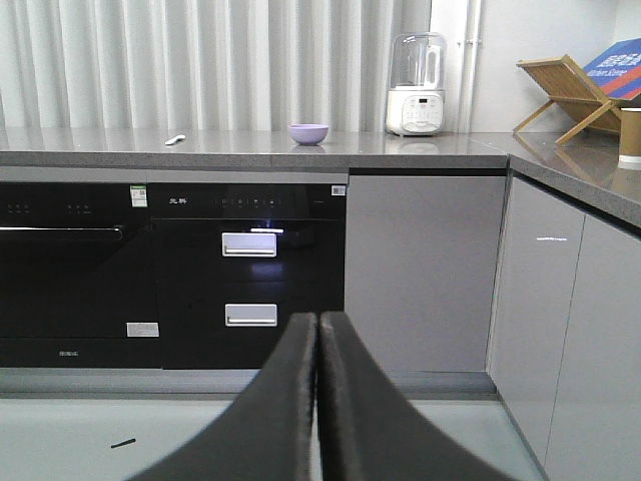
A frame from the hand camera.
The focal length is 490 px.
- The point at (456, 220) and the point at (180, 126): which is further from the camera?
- the point at (180, 126)
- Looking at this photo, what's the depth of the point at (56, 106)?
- around 6.7 ft
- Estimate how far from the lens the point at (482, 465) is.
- around 0.2 ft
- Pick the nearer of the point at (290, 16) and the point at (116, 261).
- the point at (116, 261)
